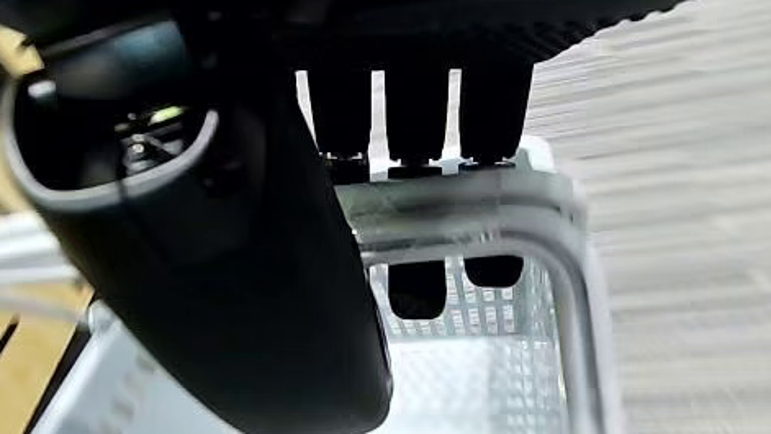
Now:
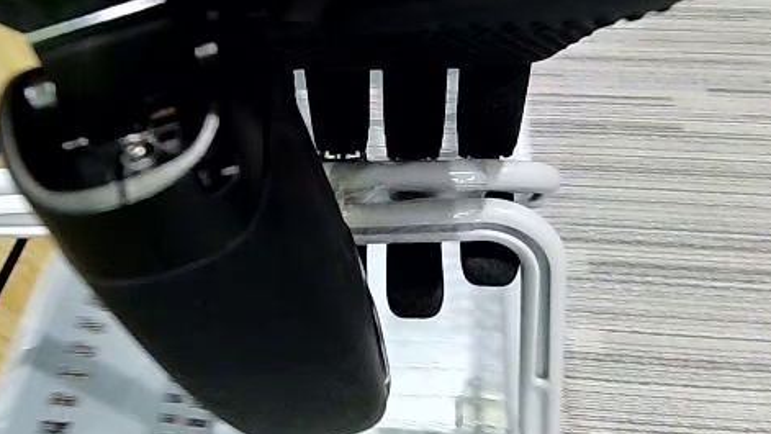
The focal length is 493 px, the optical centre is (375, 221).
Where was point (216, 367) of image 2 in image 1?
on the gripper
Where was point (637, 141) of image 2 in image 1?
hidden
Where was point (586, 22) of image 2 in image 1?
on the gripper
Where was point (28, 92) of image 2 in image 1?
on the gripper
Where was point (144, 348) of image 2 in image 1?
on the gripper
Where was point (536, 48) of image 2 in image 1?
on the gripper
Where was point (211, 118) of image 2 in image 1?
on the gripper
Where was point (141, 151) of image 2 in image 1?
on the gripper
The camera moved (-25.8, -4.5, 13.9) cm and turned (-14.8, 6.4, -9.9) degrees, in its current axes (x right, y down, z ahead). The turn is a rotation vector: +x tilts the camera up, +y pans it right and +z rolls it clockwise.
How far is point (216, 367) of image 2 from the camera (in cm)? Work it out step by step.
In image 1: it moves with the camera, so can't triangulate
Depth by eye ≈ 6.9 cm
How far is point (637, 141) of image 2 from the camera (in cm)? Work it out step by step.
In image 1: hidden, so can't triangulate
Depth by eye ≈ 82.3 cm
